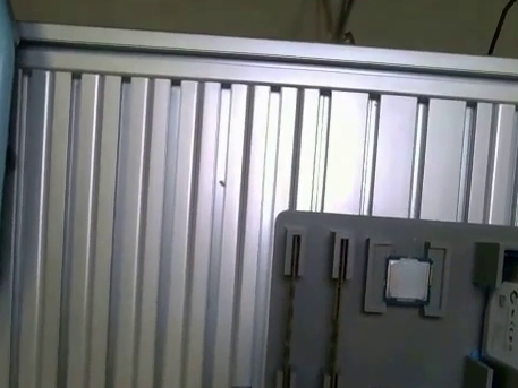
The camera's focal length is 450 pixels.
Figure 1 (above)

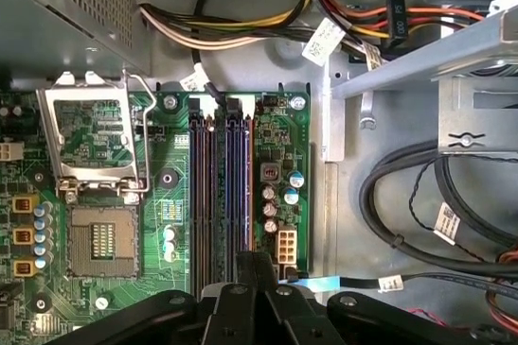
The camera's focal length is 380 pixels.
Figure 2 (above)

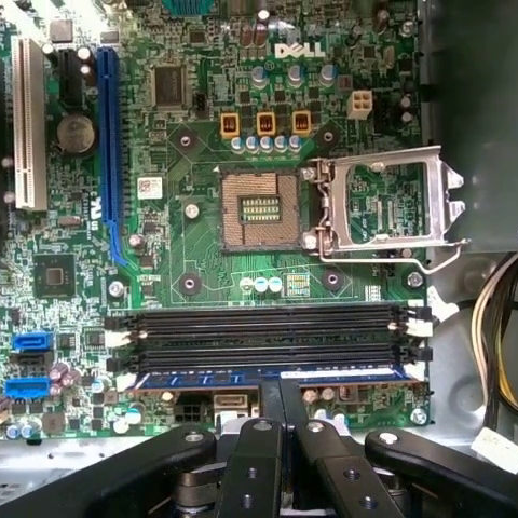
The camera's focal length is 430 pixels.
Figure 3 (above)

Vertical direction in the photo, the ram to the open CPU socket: up.
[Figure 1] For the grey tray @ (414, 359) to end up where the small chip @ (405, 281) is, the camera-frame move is 12 mm to the left, 63 mm up and 15 mm back.
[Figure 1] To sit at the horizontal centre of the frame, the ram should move left.
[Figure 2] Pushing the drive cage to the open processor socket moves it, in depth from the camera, farther
